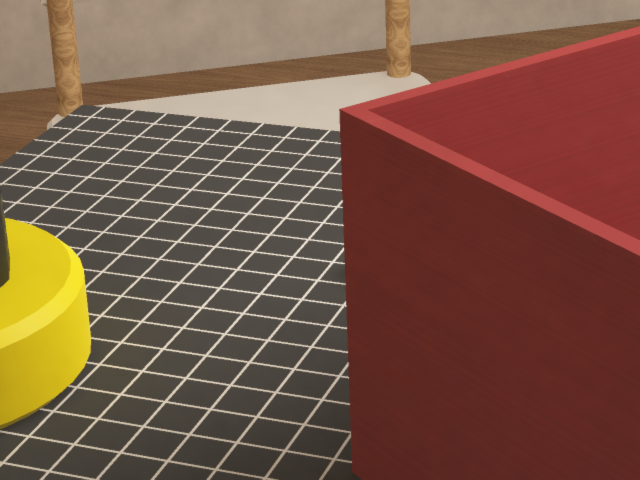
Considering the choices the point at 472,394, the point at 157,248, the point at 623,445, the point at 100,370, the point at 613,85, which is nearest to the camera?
the point at 623,445

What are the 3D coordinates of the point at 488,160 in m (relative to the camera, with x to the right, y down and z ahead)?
(0.050, -0.024, 0.518)

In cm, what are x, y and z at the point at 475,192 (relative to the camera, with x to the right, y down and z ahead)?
(4.0, -1.2, 44.2)

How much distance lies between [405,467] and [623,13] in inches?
126.06

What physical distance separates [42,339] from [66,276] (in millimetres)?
31

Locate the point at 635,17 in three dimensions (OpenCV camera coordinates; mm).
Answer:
(658, -464, 3618)

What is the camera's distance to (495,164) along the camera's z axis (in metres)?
0.52

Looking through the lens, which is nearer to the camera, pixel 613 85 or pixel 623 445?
pixel 623 445

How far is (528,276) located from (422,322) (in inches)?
2.16

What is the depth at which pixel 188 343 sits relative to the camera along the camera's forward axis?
618 millimetres

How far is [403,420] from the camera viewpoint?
0.50m

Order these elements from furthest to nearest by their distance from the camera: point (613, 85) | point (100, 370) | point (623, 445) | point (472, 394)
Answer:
point (100, 370) > point (613, 85) > point (472, 394) > point (623, 445)

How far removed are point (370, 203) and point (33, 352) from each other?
0.14m

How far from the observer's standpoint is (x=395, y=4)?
6.438 feet

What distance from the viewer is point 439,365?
0.48 metres

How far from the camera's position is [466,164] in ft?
1.47

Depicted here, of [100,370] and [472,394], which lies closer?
[472,394]

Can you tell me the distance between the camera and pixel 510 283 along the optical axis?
1.443 ft

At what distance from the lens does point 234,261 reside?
2.222ft

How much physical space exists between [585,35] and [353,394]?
10.153 feet

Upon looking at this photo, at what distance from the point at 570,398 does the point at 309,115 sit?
4.861 feet

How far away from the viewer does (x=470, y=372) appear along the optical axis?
46.6 centimetres

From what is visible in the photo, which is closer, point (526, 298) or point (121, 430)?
point (526, 298)
